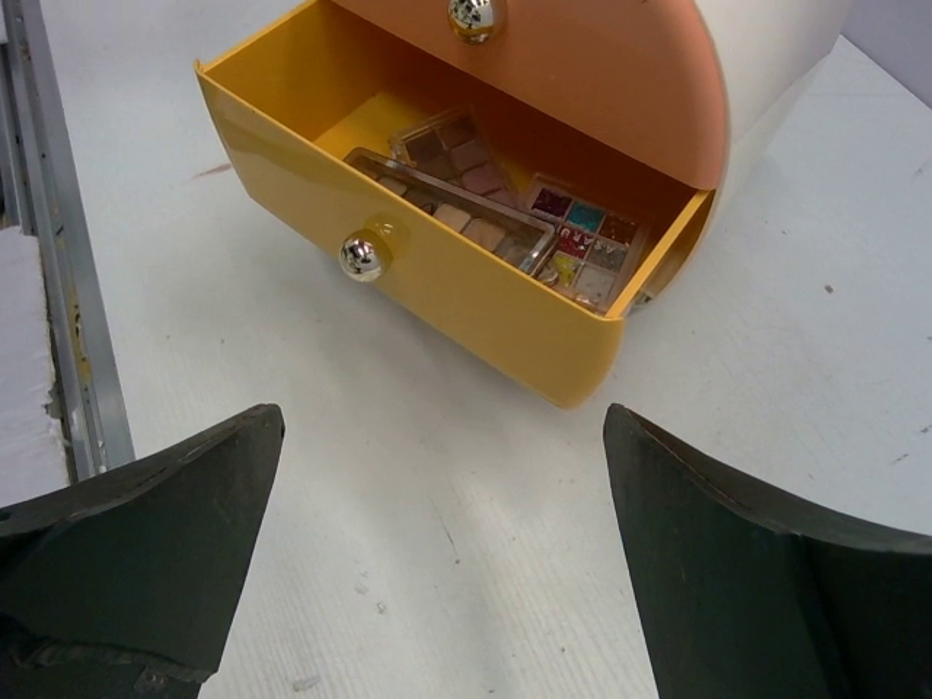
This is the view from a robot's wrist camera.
lateral offset of the round metal knob at (364, 251) from the gripper fingers?
A. left 0.038 m B. right 0.038 m
=> A
Fingertips to the yellow drawer at (325, 83): how far?
A. 0.247 m B. 0.086 m C. 0.122 m D. 0.174 m
=> A
Please say if the multicoloured palette at (600, 246) is on the left or right of the tool.
A. left B. right
=> B
Forward gap along the approach axis between gripper tips and the round metal knob at (364, 251)?
A. 0.110 m B. 0.786 m C. 0.212 m D. 0.408 m
=> A
How far is it, along the gripper's heading, from the fingertips to the multicoloured palette at (600, 246)?
A. 0.311 m B. 0.640 m C. 0.073 m D. 0.151 m
=> D
